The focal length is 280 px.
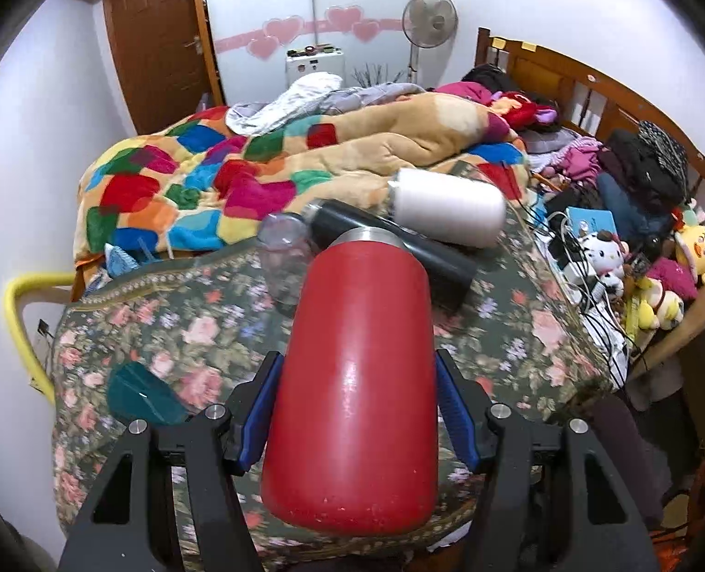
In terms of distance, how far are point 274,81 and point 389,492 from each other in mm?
2222

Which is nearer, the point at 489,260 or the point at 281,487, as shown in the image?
the point at 281,487

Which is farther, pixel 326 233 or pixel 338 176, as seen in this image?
pixel 338 176

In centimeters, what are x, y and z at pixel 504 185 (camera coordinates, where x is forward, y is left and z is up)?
(57.8, -36.2, 24.1)

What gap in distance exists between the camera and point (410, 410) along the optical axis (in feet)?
0.264

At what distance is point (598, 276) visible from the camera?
0.501 meters

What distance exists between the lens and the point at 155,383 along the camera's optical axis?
8.78 inches

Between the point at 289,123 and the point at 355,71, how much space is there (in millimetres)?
1504

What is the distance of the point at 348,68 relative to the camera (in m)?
1.651

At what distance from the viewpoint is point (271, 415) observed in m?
0.088

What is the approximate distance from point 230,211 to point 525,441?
1.881 ft

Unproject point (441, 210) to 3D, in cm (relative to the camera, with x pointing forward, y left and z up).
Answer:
(30.3, -10.1, 8.6)

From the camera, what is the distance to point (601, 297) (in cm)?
47.4

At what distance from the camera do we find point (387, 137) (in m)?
0.616

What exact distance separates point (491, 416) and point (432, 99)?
0.755m

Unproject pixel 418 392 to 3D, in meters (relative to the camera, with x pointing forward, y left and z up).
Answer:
(0.086, -0.021, -0.035)

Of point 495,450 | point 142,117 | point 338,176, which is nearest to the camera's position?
point 495,450

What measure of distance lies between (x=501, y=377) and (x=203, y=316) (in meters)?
0.350

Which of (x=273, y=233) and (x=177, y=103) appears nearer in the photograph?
(x=273, y=233)

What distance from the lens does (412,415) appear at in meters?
0.080

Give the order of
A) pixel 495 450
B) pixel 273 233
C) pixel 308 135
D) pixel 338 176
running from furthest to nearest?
pixel 308 135 → pixel 338 176 → pixel 273 233 → pixel 495 450

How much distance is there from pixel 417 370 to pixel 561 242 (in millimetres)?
672

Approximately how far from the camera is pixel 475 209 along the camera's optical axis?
0.968 ft
